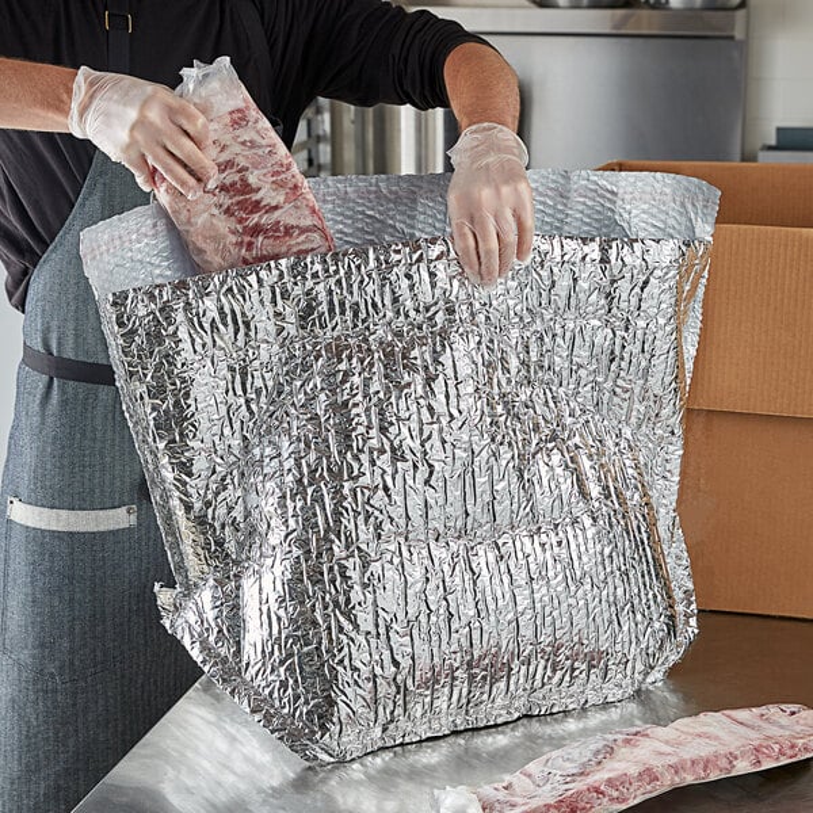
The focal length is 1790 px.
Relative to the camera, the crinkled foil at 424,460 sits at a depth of 73.1in.
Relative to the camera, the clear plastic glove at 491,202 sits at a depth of 78.0in.
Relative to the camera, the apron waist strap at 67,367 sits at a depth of 95.9in.
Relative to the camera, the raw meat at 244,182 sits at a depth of 76.9in.
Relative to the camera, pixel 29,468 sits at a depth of 97.3in.
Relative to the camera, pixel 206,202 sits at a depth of 76.6in.
